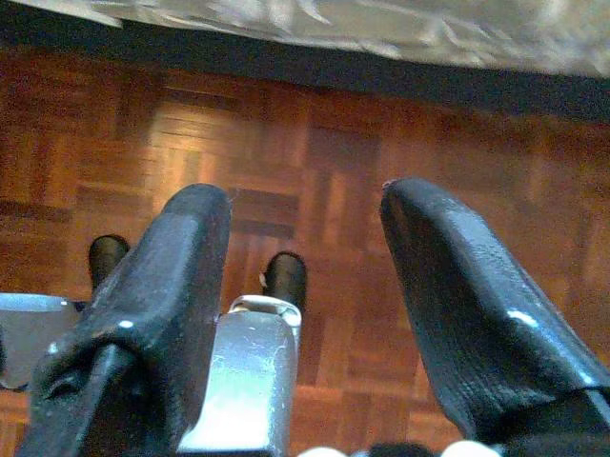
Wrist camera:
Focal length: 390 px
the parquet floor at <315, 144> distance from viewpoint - 66.8 centimeters.
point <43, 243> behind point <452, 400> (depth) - 59.5 centimeters.
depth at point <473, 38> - 46.8 centimeters.
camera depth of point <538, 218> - 69.1 centimeters.
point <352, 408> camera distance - 68.6 centimeters.
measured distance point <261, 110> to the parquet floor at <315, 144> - 10.9 centimeters.
